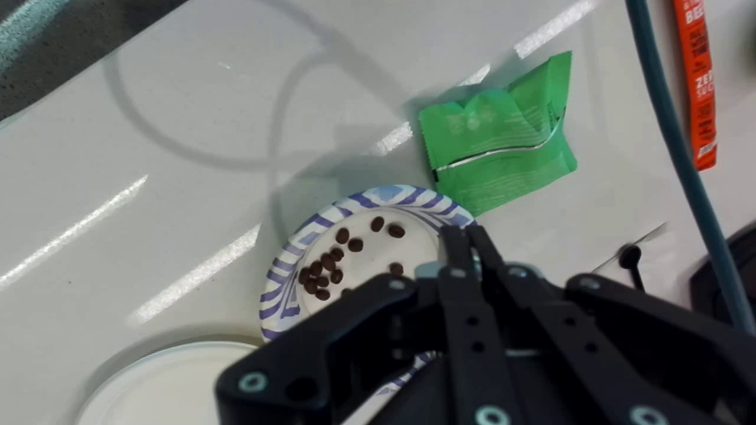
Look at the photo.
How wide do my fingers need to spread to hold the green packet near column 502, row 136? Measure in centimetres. It measures about 8.9 centimetres.
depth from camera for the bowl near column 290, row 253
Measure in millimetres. I'd estimate 236 millimetres.
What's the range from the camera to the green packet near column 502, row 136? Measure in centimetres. The green packet near column 502, row 136 sits about 26.2 centimetres away.
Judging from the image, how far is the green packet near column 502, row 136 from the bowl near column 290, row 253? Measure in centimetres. It's about 14.3 centimetres.
